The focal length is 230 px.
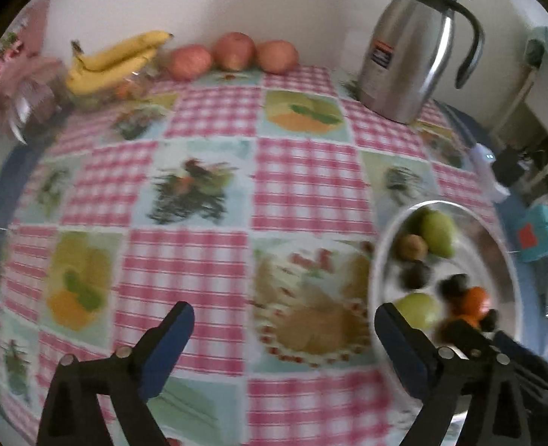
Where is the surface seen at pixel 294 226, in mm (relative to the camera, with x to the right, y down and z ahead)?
(18, 3, 205)

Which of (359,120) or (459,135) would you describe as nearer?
(359,120)

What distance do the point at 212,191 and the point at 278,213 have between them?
0.221 feet

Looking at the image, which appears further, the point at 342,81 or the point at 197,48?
the point at 342,81

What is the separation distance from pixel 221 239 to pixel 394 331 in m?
0.15

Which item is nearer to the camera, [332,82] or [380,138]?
[380,138]

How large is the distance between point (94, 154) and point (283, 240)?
0.28m

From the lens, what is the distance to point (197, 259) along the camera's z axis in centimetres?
18.5

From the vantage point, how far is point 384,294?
175mm

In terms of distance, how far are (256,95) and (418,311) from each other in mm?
325

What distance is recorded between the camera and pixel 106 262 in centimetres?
17.6

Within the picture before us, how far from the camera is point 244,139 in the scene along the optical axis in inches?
9.92

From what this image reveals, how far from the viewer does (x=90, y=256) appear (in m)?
0.18

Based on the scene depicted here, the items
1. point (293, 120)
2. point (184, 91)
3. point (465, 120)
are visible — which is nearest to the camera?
point (293, 120)

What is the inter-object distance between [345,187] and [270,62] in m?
0.26

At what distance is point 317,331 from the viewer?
0.536 feet

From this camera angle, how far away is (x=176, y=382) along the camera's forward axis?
5.30 inches

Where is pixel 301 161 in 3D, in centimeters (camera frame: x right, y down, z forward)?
(2.9, -6.6, 24.2)

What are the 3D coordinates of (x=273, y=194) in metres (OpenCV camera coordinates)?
(-0.001, -0.027, 0.219)

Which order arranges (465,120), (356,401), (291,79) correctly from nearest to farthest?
(356,401), (291,79), (465,120)

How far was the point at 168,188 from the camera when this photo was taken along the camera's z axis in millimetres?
217

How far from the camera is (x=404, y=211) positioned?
184 millimetres

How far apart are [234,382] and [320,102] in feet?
1.15
